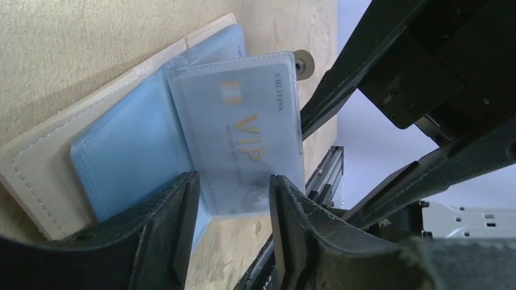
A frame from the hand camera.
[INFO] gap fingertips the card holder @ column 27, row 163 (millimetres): 87
